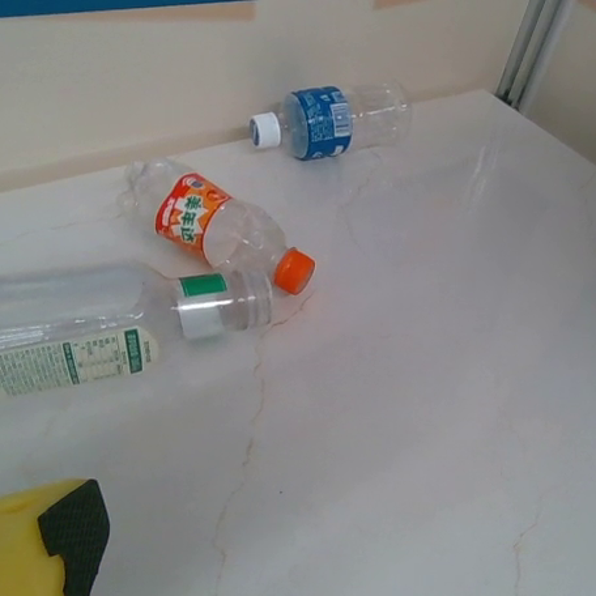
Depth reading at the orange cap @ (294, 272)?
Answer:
The orange cap @ (294, 272) sits about 36.2 cm away.
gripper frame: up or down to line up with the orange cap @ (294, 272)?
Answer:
In the gripper frame, pointing straight at the orange cap @ (294, 272) requires the gripper to move down.
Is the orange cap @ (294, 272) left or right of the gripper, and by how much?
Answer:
That's 4.3 cm left.
